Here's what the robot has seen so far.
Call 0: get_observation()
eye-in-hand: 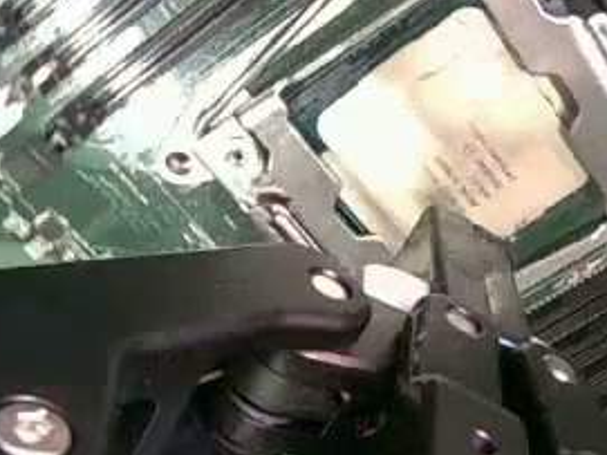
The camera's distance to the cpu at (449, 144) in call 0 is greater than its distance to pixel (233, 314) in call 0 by 7.1 cm.
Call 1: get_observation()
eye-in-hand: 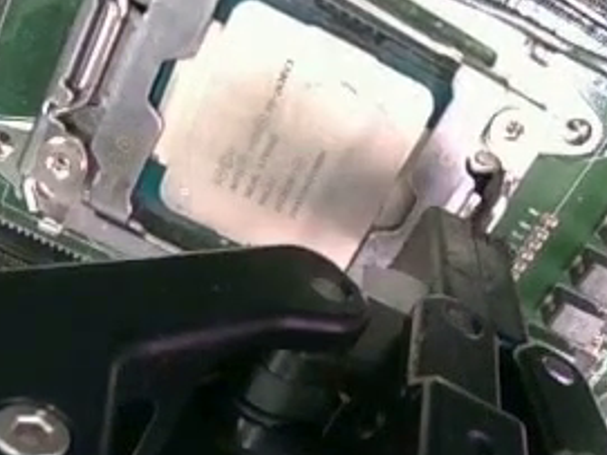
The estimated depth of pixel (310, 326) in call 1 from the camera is 10.8 cm.
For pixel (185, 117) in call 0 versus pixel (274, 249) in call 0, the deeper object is pixel (185, 117) in call 0.
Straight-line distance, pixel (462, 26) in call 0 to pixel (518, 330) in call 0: 5.9 cm.
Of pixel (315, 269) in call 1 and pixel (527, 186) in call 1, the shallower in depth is pixel (315, 269) in call 1.
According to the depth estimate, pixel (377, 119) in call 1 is 16.2 cm from the camera.
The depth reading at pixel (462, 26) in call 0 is 16.2 cm.
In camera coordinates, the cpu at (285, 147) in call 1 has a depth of 16.5 cm.
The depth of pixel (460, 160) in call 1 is 16.6 cm.
